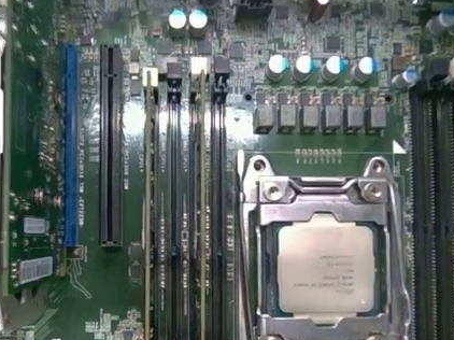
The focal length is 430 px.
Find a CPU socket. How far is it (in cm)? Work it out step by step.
Position in the image: (325, 265)
Edge pixels: (236, 267), (403, 264)
Apparent size = √((403 - 236)² + (267 - 264)²) = 167 px
Physical size ≈ 7.6 cm
Depth = focal length · physical size / apparent size = 430 · 7.6 / 167 = 19.6 cm
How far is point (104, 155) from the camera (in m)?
0.192
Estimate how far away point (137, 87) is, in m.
0.196
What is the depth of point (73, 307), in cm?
19.3
